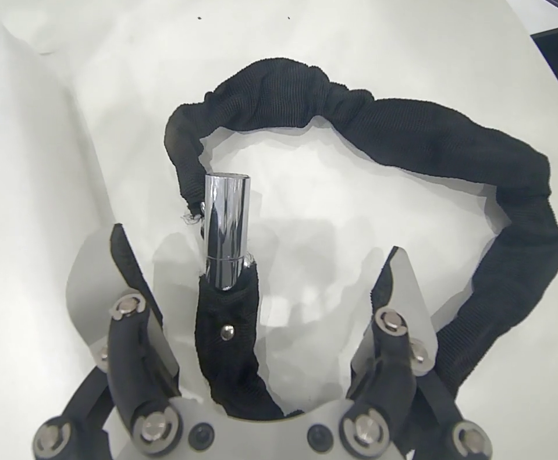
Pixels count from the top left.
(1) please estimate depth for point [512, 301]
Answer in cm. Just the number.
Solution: 12.4
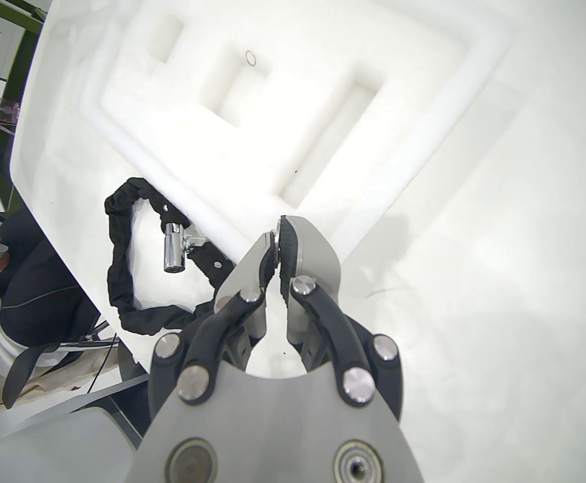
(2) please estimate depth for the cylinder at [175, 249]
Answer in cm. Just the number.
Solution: 20.8
